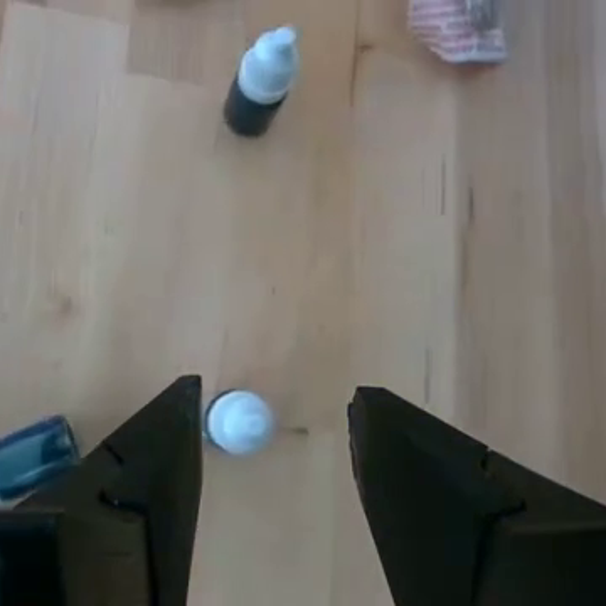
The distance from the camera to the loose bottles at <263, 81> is 17.3 cm.
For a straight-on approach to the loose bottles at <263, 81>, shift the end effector 0.1 cm to the left and 6.4 cm up.
